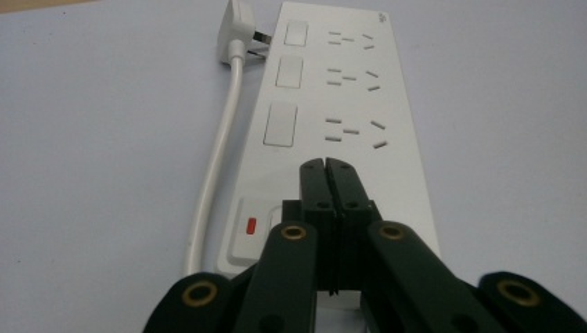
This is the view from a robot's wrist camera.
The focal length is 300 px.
From the camera, how far is the switch at x=251, y=226?
about 114 mm

the depth at point x=452, y=99?
about 213 mm

the depth at point x=334, y=254?
about 80 mm

